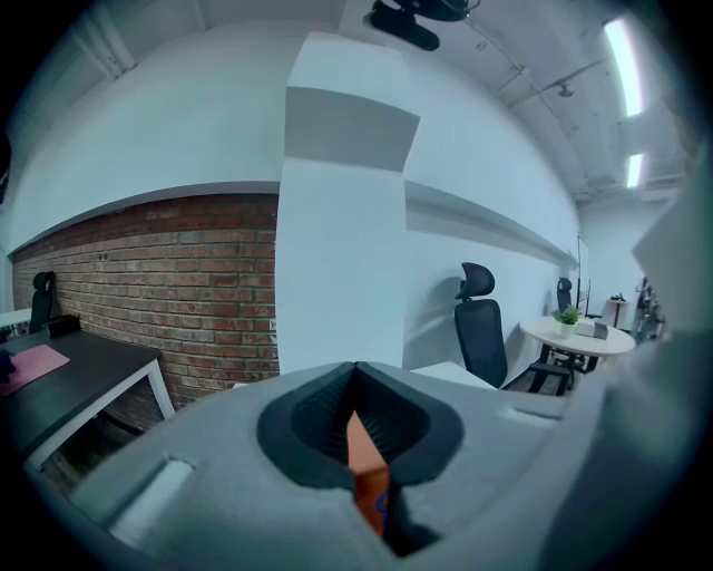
Between pixel (x=222, y=307) and pixel (x=469, y=152), the object deeper in the scene is pixel (x=469, y=152).
The camera is separated from the black high-backed swivel office chair at (x=480, y=330) by 703 mm.
In camera coordinates, pixel (x=247, y=306) has a depth of 584 mm.
The depth of pixel (x=328, y=321) is 481 mm.
Relative to the camera, pixel (x=326, y=306) sits at a depth of 479 mm.
